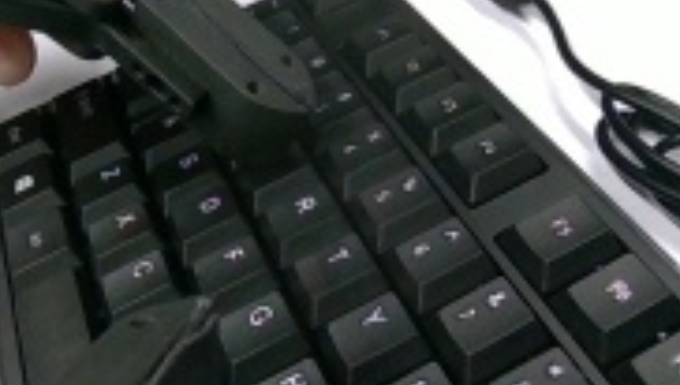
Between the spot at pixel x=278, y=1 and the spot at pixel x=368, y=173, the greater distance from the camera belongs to the spot at pixel x=278, y=1.
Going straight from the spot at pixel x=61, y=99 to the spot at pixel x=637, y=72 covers 16.0 cm.
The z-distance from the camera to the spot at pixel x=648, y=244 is 14.6 cm.
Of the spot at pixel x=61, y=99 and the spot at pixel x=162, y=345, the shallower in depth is the spot at pixel x=162, y=345.
